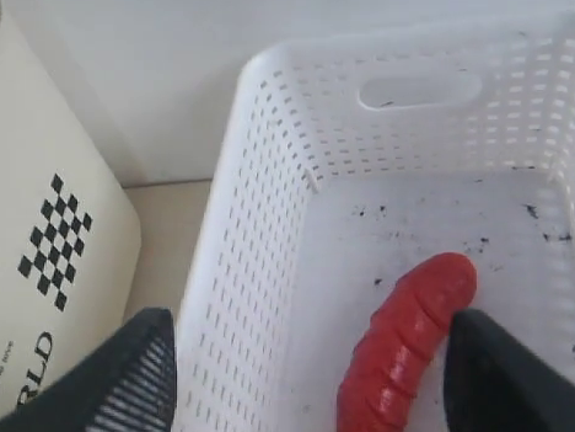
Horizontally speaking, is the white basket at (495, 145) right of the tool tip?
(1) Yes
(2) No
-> 1
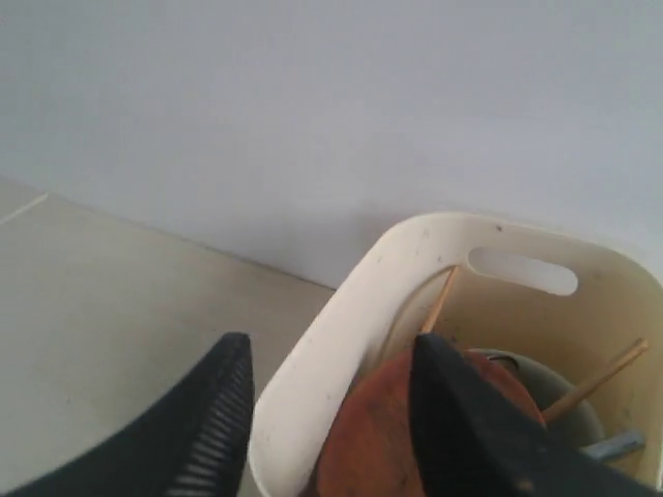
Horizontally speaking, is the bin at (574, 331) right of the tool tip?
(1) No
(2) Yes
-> 2
